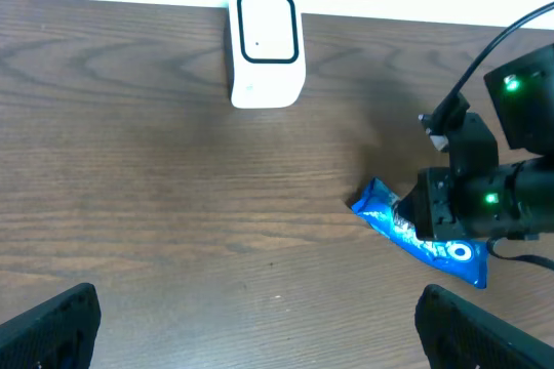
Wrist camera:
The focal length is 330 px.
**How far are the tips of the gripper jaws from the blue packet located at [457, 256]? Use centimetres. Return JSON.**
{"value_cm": 38.6}

